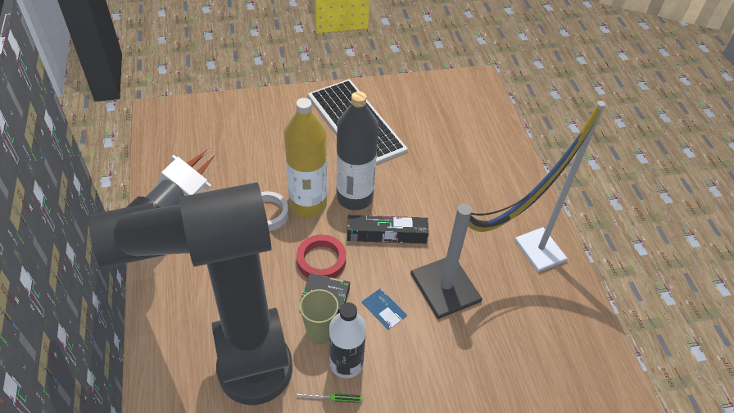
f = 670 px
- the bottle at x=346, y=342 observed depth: 3.9 feet
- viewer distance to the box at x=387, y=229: 4.8 feet
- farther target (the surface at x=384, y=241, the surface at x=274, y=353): the surface at x=384, y=241
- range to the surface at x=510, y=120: 5.8 feet
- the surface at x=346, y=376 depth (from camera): 4.2 feet
